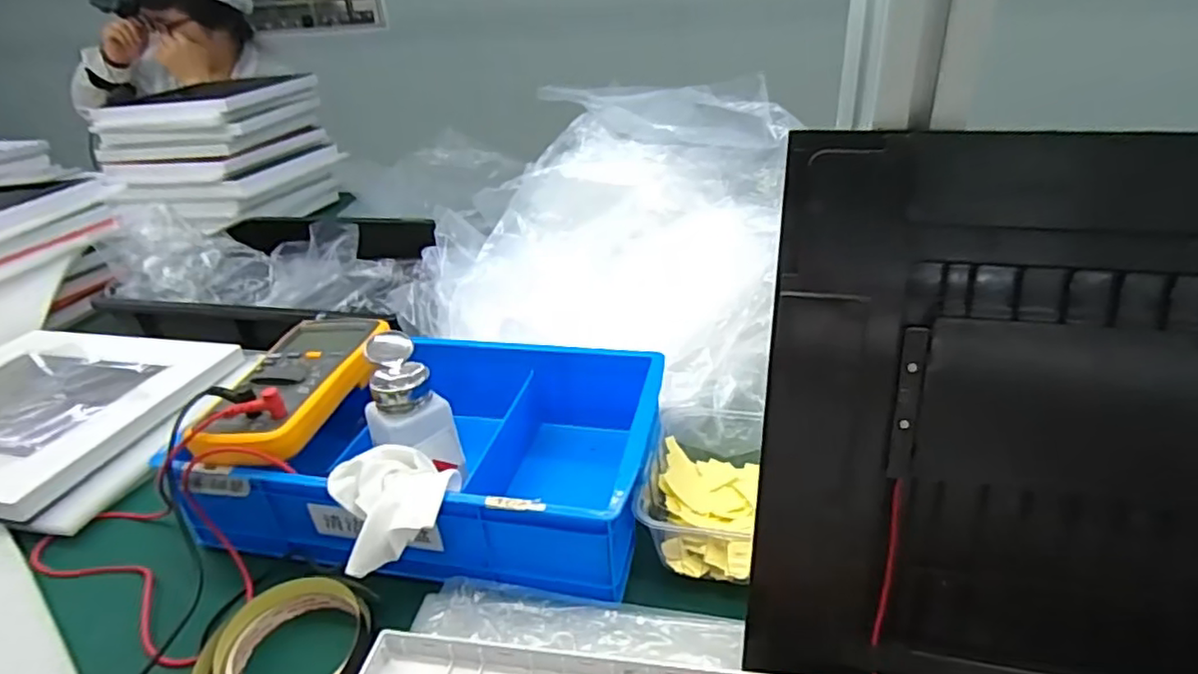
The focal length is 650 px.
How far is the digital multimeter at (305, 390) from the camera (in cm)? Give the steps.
Edges: (364, 318), (222, 465)
Physical size ≈ 16.2 cm
Size in pixels = √((364 − 222)² + (465 − 318)²) = 204 px
Distance = focal length × physical size ÷ size in pixels = 650 × 16.2 ÷ 204 = 51.6 cm
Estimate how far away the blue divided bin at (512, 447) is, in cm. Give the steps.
Edges: (189, 479), (635, 527)
Physical size ≈ 35.3 cm
Size in pixels = √((635 − 189)² + (527 − 479)²) = 449 px
Distance = focal length × physical size ÷ size in pixels = 650 × 35.3 ÷ 449 = 51.1 cm
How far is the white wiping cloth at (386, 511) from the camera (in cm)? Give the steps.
Edges: (376, 446), (376, 570)
Physical size ≈ 8.0 cm
Size in pixels = 570 − 446 = 124 px
Distance = focal length × physical size ÷ size in pixels = 650 × 8.0 ÷ 124 = 41.9 cm
